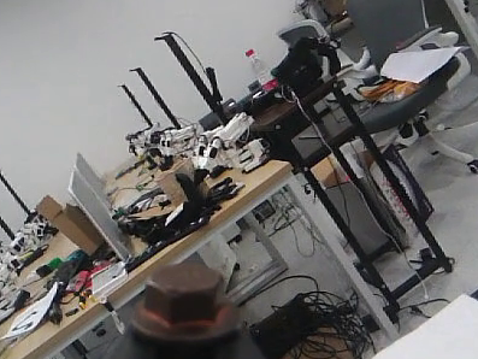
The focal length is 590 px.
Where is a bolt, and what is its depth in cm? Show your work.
Position in the image: (182, 293)
Opposite edges: (147, 289), (217, 299)
Size in the image = √((217 - 147)² + (299 - 289)²) = 71 px
Actual size ≈ 1.3 cm
Distance from the camera = focal length × actual size / size in the image = 590 × 1.3 / 71 = 10.8 cm
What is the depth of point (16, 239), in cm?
297.4
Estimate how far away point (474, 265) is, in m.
2.106
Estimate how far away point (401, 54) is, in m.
2.956
